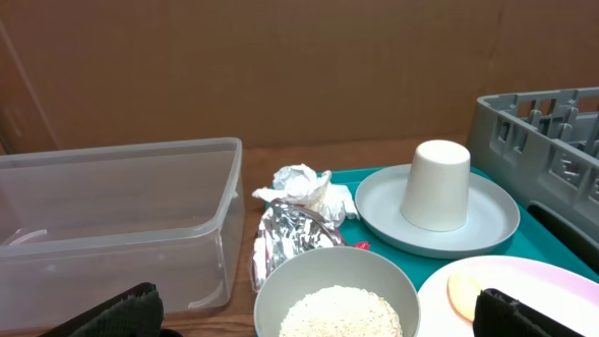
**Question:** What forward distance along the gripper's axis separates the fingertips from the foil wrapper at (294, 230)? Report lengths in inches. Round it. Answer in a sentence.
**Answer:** The forward distance from the fingertips along the gripper's pointing direction to the foil wrapper at (294, 230) is 8 inches.

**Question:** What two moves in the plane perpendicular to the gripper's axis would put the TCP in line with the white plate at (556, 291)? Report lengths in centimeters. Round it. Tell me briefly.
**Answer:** Move the gripper 21 centimeters right and 14 centimeters down.

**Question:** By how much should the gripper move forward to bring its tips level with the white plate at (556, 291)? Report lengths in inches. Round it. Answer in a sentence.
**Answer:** Counting only the direction the gripper points, the white plate at (556, 291) is ahead of the jaw tips by 6 inches.

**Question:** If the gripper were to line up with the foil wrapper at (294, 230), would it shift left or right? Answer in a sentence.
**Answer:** The side of the gripper that the foil wrapper at (294, 230) is on is the left.

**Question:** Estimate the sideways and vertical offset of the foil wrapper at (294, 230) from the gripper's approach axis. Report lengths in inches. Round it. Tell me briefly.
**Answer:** Go 1 inch left and 4 inches down.

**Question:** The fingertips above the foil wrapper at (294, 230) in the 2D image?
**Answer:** No.

